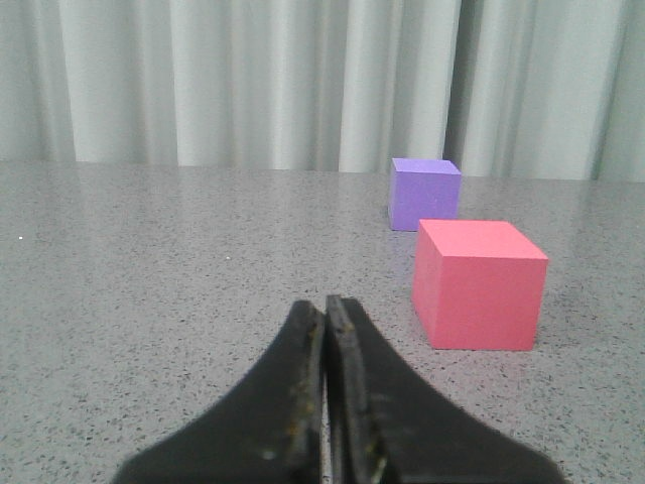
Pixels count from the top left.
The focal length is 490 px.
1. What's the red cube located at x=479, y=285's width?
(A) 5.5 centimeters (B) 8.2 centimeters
B
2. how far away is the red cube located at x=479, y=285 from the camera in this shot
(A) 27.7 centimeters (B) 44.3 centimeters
A
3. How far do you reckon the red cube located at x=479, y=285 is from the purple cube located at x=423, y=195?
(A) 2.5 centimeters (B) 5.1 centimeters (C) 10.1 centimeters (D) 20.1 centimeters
D
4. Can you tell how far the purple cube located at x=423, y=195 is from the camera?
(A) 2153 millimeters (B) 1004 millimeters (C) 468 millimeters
C
